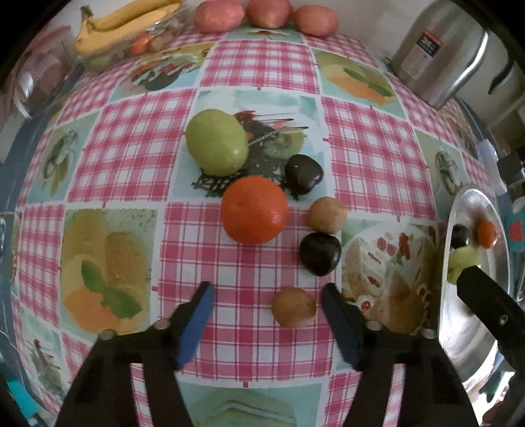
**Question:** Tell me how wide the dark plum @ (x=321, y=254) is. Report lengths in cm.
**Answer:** ~2.6 cm.

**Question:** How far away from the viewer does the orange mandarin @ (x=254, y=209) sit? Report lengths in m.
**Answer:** ~0.102 m.

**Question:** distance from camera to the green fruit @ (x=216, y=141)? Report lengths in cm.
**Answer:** ~10.7 cm.

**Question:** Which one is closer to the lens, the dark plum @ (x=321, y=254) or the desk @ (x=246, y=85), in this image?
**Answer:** The dark plum.

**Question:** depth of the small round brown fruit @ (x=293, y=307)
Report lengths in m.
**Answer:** ~0.103 m.

